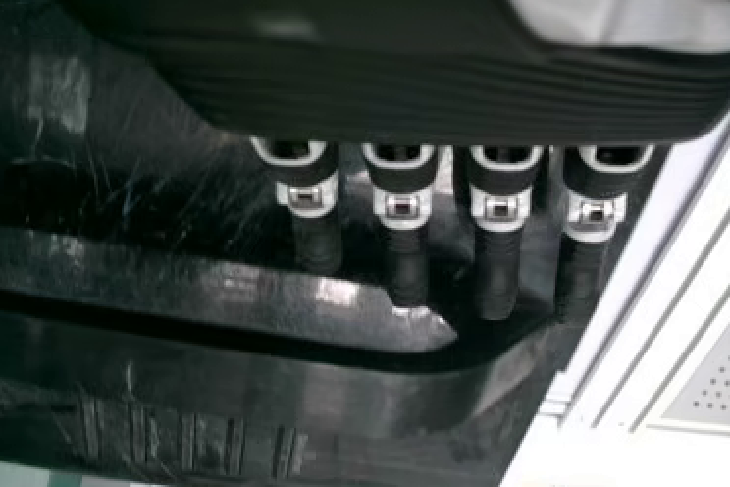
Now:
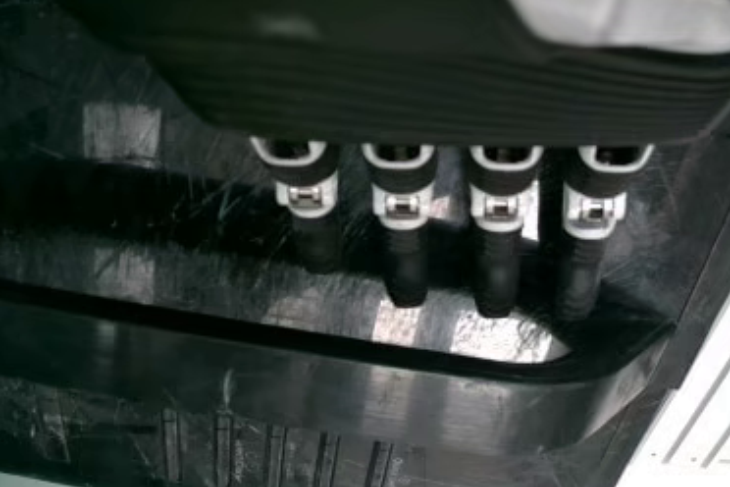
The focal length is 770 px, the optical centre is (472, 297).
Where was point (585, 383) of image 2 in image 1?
[462, 372]
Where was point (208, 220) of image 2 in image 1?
[114, 216]
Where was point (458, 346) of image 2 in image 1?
[348, 330]
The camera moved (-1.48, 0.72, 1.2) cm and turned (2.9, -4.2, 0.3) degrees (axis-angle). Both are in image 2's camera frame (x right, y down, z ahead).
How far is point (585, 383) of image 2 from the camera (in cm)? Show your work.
Match in image 1: (462, 372)
Lens distortion: small
Corrected for the turn = (462, 372) rotated by (-2.9, 4.2, -0.3) degrees = (519, 412)
Shift in x = 519 - 585 = -66 px
Pixels from centre = 519 - 472 = 47 px
Depth = (focal length · move right - pixels from centre · move ahead) / shift = (770 · (-1.48) - 47 · 1.2) / (-66) = (-1139.6 - 56.4) / (-66) = -1196 / (-66) = 18.1 cm
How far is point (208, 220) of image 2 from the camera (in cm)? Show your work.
Match in image 1: (114, 216)
Lens distortion: too large to triangulate
Estimated depth ≈ 17.6 cm
